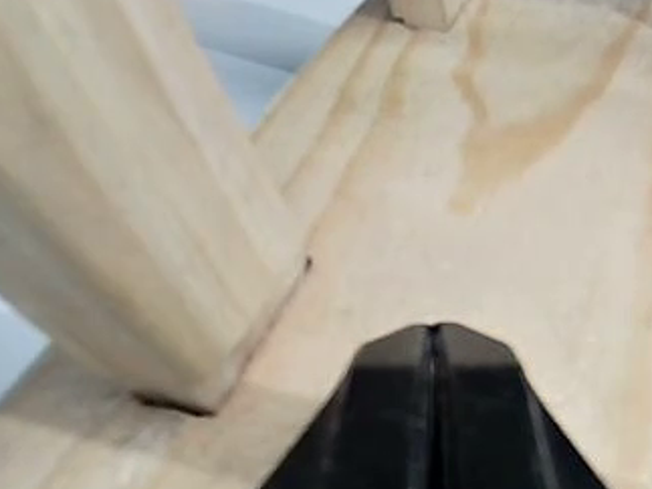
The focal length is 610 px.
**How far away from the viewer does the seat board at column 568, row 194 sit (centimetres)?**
13.0 cm

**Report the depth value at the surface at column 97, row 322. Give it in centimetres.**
8.4 cm

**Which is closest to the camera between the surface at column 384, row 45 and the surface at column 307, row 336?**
The surface at column 307, row 336

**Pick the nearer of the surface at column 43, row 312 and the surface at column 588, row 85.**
The surface at column 43, row 312

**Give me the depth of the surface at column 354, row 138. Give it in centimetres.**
15.4 cm

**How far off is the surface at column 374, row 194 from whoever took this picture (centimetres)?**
13.6 cm

